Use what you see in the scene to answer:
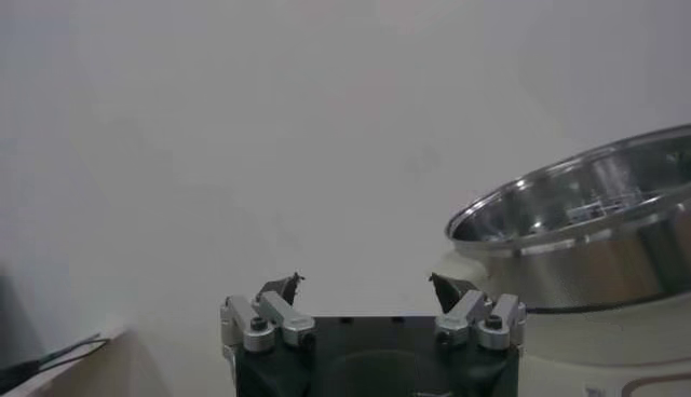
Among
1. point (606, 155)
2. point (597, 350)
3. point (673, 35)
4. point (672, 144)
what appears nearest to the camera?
point (597, 350)

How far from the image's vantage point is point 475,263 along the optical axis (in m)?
0.348

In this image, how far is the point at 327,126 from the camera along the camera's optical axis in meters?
0.676

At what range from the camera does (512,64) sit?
26.08 inches

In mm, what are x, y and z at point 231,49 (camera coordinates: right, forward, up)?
(-220, 671, 286)

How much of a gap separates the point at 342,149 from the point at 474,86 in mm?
274

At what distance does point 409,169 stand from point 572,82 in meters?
0.351

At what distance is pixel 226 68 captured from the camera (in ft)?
2.212

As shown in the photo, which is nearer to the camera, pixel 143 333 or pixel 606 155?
pixel 606 155

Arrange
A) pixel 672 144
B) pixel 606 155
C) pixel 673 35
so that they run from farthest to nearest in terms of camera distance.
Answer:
1. pixel 673 35
2. pixel 606 155
3. pixel 672 144

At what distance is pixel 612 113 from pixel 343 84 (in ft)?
1.708

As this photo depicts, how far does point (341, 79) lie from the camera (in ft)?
2.189

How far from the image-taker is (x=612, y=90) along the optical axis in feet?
2.206

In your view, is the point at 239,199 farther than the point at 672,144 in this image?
Yes

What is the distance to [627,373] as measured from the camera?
0.273m

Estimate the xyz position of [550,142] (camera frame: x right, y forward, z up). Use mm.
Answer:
(390, 678, 110)

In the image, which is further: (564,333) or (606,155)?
(606,155)

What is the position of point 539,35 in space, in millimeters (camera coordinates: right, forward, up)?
(359, 659, 309)

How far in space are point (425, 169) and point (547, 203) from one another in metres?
0.230

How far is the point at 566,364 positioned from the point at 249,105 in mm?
621

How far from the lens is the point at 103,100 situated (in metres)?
0.689

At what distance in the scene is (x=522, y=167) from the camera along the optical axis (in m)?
0.681

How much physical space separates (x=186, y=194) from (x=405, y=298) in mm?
480
